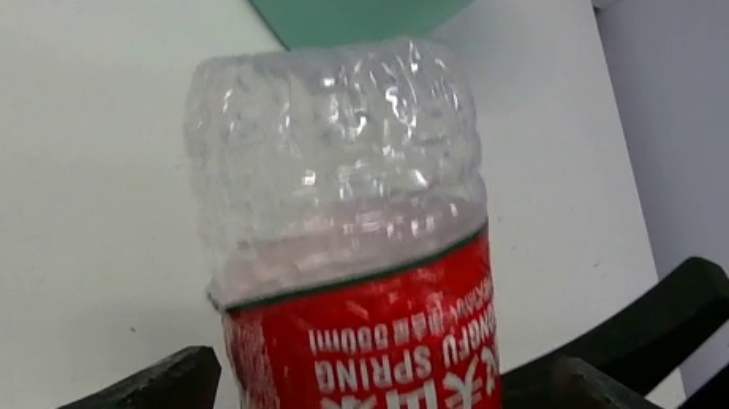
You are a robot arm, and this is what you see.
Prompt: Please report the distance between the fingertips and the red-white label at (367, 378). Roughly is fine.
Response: Looks like 2 centimeters.

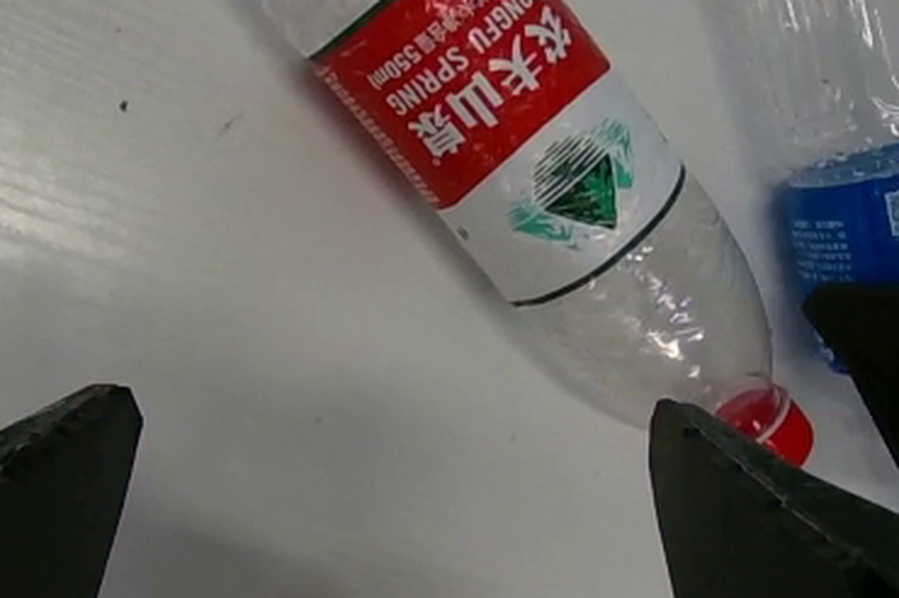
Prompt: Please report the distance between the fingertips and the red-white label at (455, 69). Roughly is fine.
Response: Looks like 11 centimeters.

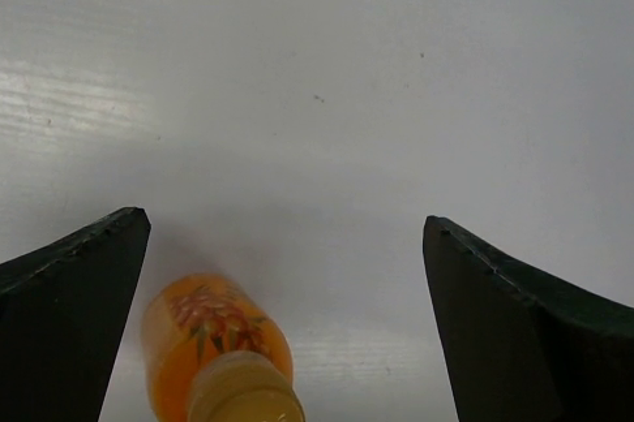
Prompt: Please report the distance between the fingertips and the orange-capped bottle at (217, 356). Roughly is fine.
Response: Looks like 8 centimeters.

